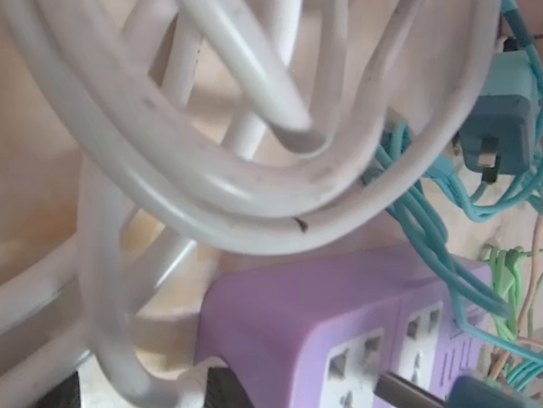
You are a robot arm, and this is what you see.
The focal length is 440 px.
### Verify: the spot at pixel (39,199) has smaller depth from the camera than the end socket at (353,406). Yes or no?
yes

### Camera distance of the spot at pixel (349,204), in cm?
10.9 centimeters

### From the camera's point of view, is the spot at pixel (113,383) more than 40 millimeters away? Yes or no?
yes

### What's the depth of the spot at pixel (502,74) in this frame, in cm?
25.1 centimeters

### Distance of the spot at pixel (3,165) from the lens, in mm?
70 millimeters

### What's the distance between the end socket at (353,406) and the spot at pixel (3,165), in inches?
4.6 inches

